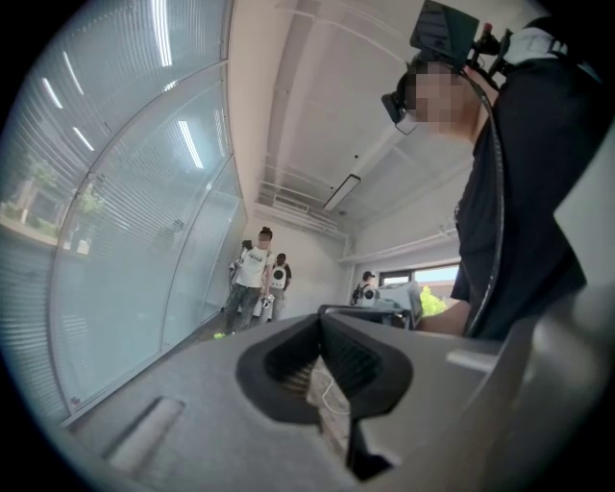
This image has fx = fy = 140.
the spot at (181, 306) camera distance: 1189 mm
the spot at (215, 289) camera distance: 2254 mm
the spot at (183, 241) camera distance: 1107 mm
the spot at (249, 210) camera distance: 3298 mm
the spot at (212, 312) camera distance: 2228 mm
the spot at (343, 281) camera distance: 4009 mm
